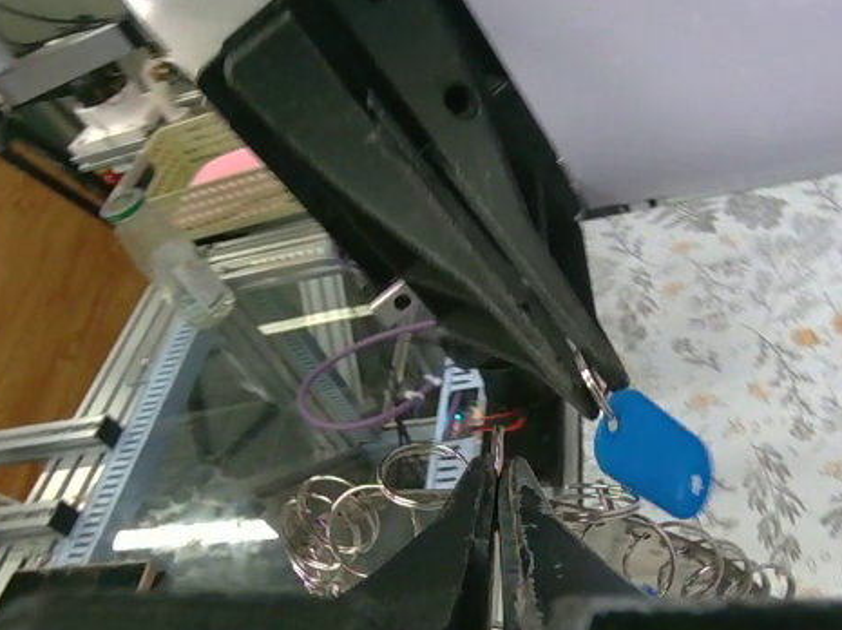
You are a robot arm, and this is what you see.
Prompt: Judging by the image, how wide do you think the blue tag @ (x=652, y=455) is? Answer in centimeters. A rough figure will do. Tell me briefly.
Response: About 2 cm, judging by the image.

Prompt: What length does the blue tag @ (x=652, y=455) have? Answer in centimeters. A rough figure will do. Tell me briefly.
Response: Roughly 3 cm.

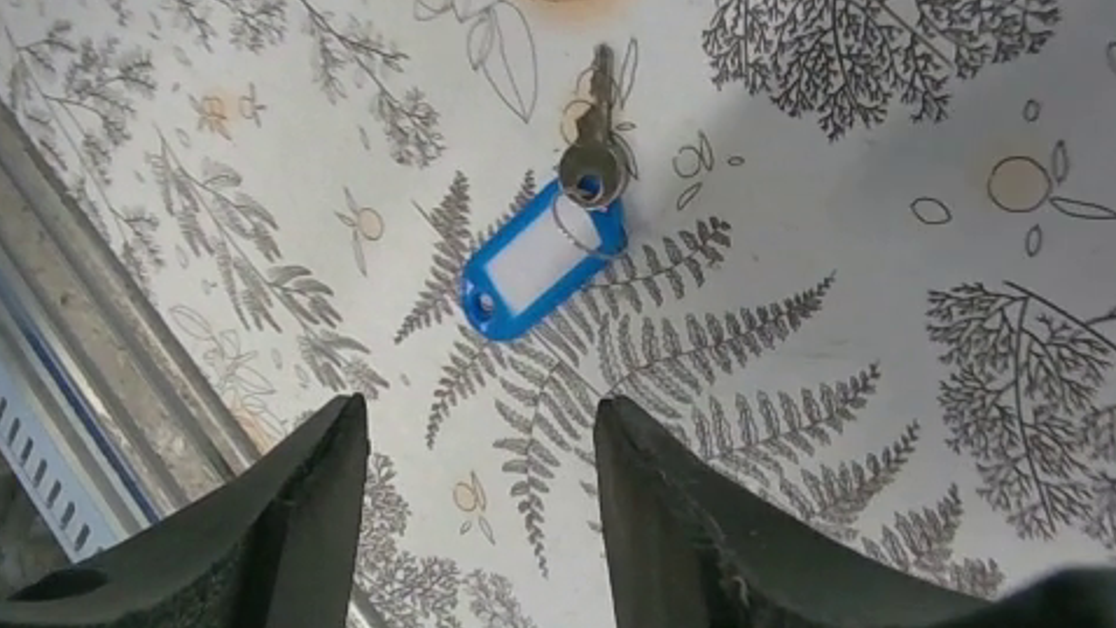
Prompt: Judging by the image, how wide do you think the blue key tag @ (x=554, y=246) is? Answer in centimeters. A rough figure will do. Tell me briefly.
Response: About 2 cm, judging by the image.

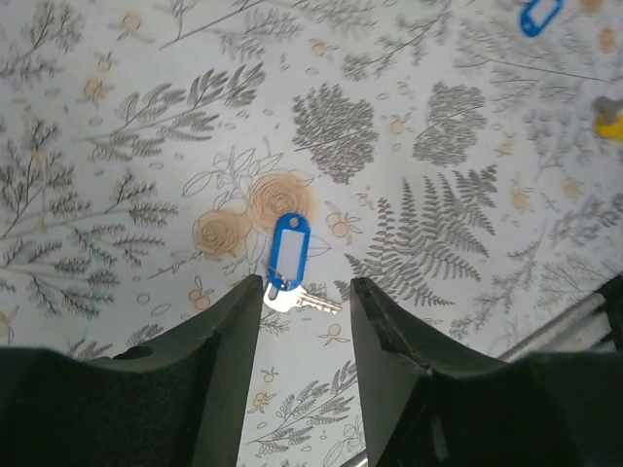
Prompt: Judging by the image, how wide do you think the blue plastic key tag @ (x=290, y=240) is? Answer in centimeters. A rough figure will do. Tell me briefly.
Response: About 2 cm, judging by the image.

